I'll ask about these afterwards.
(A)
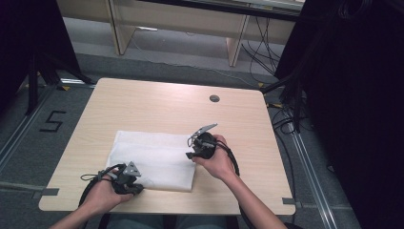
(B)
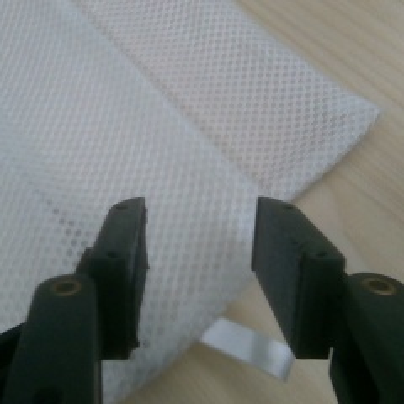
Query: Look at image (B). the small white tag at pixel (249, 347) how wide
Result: 12 millimetres.
